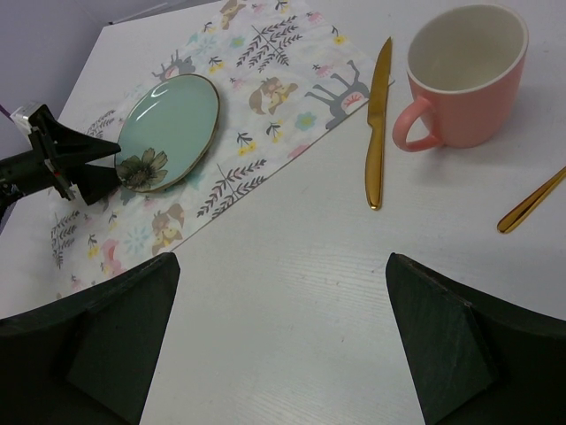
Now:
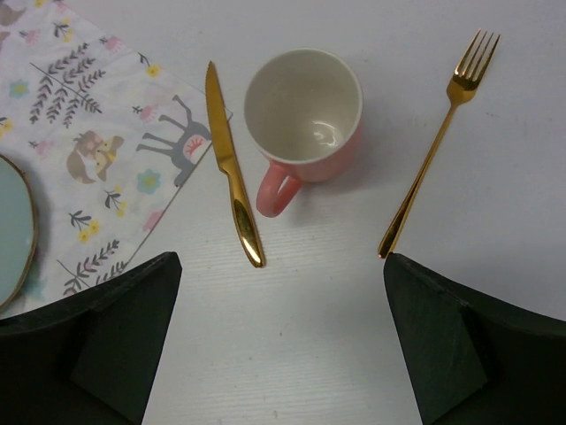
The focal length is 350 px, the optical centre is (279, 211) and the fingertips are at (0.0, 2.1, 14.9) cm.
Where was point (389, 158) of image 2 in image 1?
[539, 143]
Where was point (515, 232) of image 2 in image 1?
out of view
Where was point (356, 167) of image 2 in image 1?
[500, 145]
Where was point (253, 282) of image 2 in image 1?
[363, 221]
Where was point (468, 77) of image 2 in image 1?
out of view
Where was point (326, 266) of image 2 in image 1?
[438, 225]
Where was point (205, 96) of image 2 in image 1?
[375, 64]
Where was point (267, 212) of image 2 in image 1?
[400, 142]
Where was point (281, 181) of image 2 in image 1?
[422, 112]
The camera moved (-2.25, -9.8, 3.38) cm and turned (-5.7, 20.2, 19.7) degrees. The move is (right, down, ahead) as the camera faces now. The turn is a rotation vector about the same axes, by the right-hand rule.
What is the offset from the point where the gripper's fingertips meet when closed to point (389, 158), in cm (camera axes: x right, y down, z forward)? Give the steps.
In image 1: (539, 143)
Lens distortion: small
With the camera's turn undone = (539, 143) rotated by (5.7, -20.2, -19.7) degrees = (352, 65)
Disparity in y = 65 − 158 = -93 px
Pixels from centre = 65 − 211 = -146 px
Depth = (focal length × move down − pixels from centre × move ahead) / disparity = (350 × (-9.8) − (-146) × 3.38) / (-93) = (-3430 − (-493.48)) / (-93) = -2936.52 / (-93) = 31.6 cm
Right of the camera = (x − centre x) × depth / focal length = (389 − 279) × 31.6 / 350 = 9.9 cm
Down from the camera = (y − centre y) × depth / focal length = (158 − 211) × 31.6 / 350 = -4.8 cm
From the fingertips = (right, down, depth) − fingertips = (9.9, -4.8, 31.6) − (0.0, 2.1, 14.9) = (9.9, -6.9, 16.7) cm
Between the fingers? no
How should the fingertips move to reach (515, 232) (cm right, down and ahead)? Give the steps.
In image 1: out of view, so can't triangulate
Depth by eye ≈ 28.2 cm
Right of the camera ≈ 19.2 cm
Down from the camera ≈ 1.7 cm
From the fingertips = (right, down, depth) − fingertips = (19.2, 1.7, 28.2) − (0.0, 2.1, 14.9) = (19.2, -0.4, 13.3) cm
Between the fingers? no
